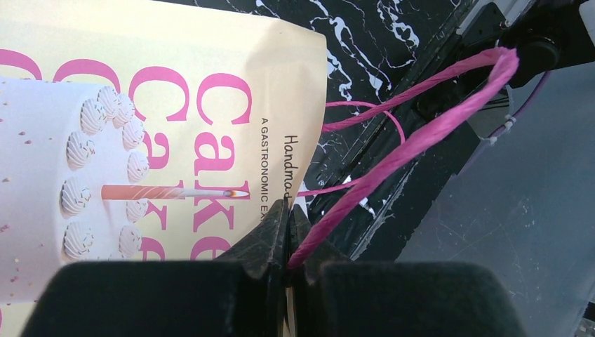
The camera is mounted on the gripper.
Depth to pixel (x=532, y=274), please. Answer in a sentence.
Answer:
Seen from the camera, pixel (x=532, y=274) lies at a depth of 462 mm.
Quick one: depth of pixel (x=592, y=175)? Answer in a sentence.
Answer:
Measured from the camera, pixel (x=592, y=175) is 508 mm away.
Tell me if pixel (x=520, y=300) is farther away than pixel (x=196, y=85). True or false?
Answer:
true
Is pixel (x=518, y=176) or pixel (x=289, y=169) the nearer one? Answer in a sentence.
Answer:
Between pixel (x=518, y=176) and pixel (x=289, y=169), the lens is nearest to pixel (x=289, y=169).
What's the distance between pixel (x=592, y=175) and pixel (x=212, y=177)? Answer in a sentence.
Answer:
The distance from pixel (x=592, y=175) to pixel (x=212, y=177) is 653 mm.
If I'm looking through this camera, how far away is pixel (x=212, y=177)? Answer in a sentence.
Answer:
The depth of pixel (x=212, y=177) is 155 mm.
